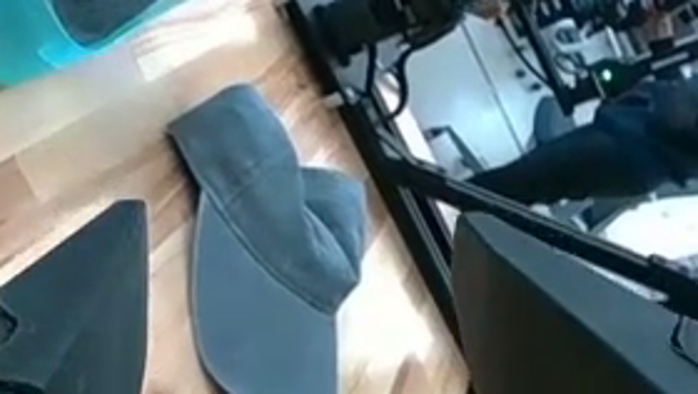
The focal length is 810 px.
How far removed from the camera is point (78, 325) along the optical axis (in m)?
0.07

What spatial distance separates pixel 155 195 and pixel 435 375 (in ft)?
1.29

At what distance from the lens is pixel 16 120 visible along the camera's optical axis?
41.1cm

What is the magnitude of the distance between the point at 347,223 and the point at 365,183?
0.22 m

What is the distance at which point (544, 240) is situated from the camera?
87.9 centimetres

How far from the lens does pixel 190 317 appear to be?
0.49 m

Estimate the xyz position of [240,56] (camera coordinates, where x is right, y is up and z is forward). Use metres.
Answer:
(-0.091, 0.117, 0.660)

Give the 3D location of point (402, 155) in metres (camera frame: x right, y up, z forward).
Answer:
(0.052, 0.044, 0.836)

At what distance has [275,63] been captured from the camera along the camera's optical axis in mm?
713

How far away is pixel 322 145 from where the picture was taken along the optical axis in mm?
744

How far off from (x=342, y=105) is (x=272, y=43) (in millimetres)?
113

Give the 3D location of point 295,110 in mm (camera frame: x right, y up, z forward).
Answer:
(-49, 77, 718)

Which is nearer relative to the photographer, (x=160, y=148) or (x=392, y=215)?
(x=160, y=148)

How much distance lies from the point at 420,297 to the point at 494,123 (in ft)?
9.88

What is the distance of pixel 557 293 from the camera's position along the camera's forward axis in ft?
0.28

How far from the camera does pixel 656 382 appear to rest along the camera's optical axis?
0.07m

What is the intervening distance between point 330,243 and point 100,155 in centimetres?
16.7

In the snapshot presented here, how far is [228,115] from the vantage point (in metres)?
0.52

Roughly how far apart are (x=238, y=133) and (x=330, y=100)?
0.28 meters
